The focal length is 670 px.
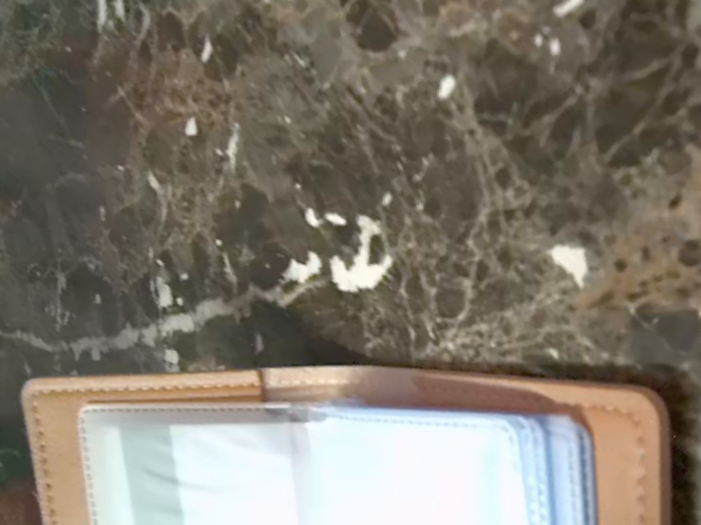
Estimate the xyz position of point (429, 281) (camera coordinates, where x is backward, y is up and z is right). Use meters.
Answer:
(-0.137, -0.004, 0.016)

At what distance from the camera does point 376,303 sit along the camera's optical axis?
0.496 feet

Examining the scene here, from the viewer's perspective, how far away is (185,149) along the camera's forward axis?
8.57 inches

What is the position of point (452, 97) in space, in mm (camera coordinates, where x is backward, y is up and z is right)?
(-131, 28, 20)

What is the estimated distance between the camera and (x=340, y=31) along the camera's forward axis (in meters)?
0.157

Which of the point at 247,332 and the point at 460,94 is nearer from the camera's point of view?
the point at 460,94

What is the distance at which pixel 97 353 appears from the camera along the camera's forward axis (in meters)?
0.288

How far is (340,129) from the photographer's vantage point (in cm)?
15.9

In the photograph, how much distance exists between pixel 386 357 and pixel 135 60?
13.3 centimetres

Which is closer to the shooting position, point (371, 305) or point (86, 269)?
point (371, 305)

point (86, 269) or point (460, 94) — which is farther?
point (86, 269)

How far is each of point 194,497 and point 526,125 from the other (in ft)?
0.344

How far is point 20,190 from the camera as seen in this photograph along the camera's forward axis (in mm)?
340

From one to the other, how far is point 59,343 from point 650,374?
27.6cm

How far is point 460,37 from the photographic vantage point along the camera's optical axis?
12.9cm

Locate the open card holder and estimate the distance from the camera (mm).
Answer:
(639, 501), 92 mm

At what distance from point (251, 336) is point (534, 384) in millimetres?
101

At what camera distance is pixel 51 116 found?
301mm
